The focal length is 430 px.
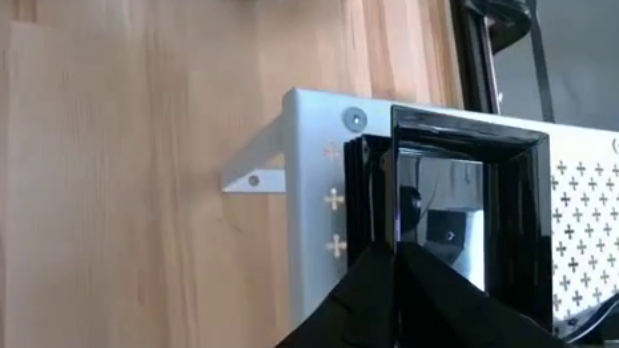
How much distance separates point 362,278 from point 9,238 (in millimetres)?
220

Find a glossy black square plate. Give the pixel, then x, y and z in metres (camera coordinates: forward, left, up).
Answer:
(470, 231), at (0.135, -0.052, -0.018)

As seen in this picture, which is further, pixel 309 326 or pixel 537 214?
pixel 537 214

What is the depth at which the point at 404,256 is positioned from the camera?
0.304 ft

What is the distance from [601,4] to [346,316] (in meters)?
2.69

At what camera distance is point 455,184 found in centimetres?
13.4

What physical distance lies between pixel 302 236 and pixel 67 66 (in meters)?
0.20

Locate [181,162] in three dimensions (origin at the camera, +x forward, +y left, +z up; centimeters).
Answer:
(27.3, 7.6, 0.7)

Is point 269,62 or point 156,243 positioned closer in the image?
point 156,243

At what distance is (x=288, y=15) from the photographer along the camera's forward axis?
32.1 centimetres

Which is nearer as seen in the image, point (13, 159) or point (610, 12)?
point (13, 159)

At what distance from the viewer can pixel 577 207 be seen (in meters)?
0.18

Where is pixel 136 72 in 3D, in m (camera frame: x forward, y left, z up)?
(0.273, 0.102, 0.060)

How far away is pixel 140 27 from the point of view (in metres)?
0.28

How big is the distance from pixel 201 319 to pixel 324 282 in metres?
0.15

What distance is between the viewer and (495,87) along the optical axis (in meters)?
0.36

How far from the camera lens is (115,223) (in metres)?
0.25

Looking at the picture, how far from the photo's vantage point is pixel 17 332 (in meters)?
0.23
